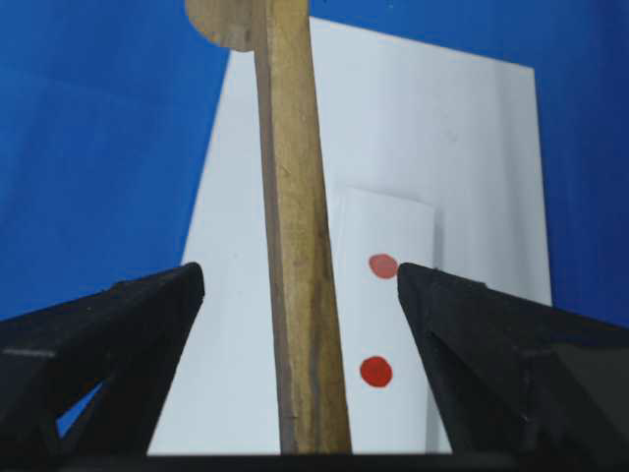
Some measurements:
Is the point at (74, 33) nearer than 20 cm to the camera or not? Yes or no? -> No.
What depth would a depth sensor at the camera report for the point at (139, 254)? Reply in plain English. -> Its depth is about 36.8 cm.
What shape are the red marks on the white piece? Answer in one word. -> Round
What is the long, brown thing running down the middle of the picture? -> It looks like a narrow wooden bar or stick.
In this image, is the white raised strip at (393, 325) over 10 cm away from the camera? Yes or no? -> Yes.
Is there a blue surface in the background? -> Yes, the background surface is blue.
